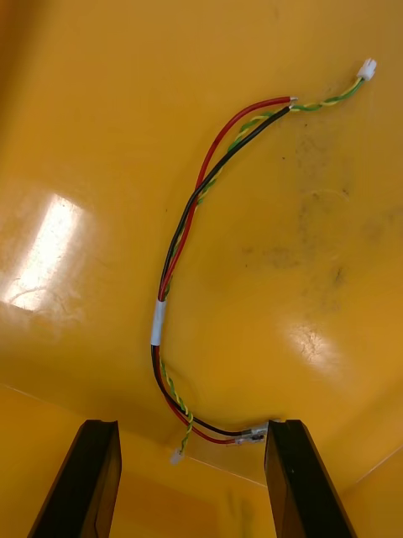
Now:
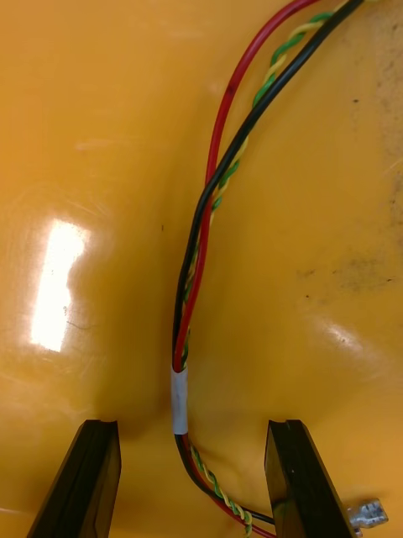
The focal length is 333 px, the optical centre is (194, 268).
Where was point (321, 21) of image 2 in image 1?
[267, 116]
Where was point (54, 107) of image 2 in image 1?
[118, 132]
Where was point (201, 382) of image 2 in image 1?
[173, 312]
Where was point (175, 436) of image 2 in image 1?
[151, 346]
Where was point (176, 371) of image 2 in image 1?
[160, 301]
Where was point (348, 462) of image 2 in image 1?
[262, 387]
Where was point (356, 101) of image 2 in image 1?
[283, 158]
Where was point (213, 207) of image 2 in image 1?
[197, 202]
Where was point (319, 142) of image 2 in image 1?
[261, 176]
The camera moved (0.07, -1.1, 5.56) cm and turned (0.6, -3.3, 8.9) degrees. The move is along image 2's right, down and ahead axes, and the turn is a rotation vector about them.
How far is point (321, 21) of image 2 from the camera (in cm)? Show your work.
Same point in image 1: (267, 116)
Lens distortion: too large to triangulate
Depth ≈ 6.2 cm
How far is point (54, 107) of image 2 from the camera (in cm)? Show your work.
Same point in image 1: (118, 132)
Lens distortion: small
Without the rotation = (118, 132) rotated by (-0.6, 3.3, -8.9) degrees = (119, 149)
Disparity in x = 119 - 54 = 65 px
Pixels from centre = 119 - 194 = -75 px
Depth = (focal length × move right - pixels from centre × move ahead) / disparity = (333 × 0.07 - (-75) × 5.56) / 65 = (23.31 - (-417)) / 65 = 440.31 / 65 = 6.8 cm
